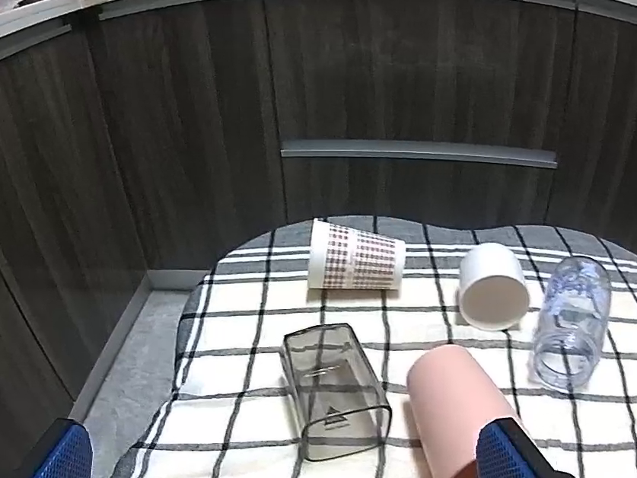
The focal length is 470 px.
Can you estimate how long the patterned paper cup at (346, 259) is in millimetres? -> Approx. 94 millimeters.
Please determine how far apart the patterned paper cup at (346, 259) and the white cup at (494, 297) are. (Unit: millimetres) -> Approx. 146 millimeters.
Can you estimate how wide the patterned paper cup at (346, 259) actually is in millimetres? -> Approx. 57 millimeters.
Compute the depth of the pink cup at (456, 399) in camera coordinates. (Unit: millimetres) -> Approx. 298 millimeters.
